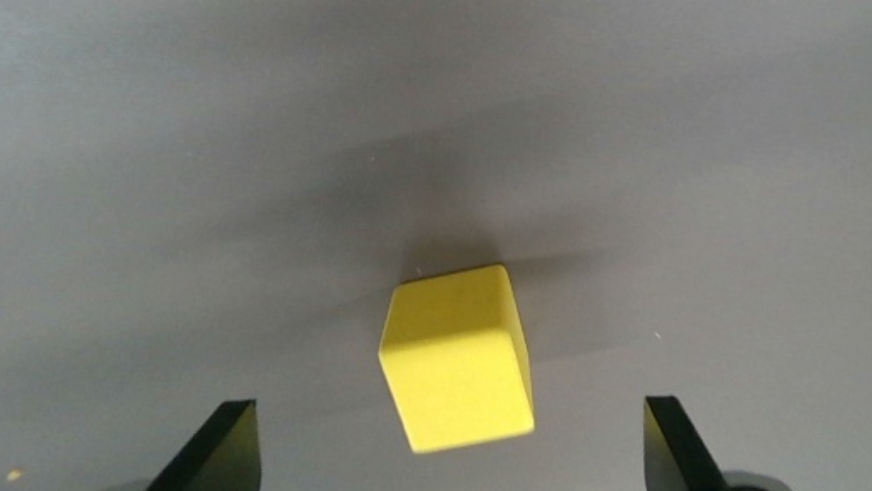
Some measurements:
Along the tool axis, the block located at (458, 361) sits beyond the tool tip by 79 mm.
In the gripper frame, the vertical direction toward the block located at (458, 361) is down.
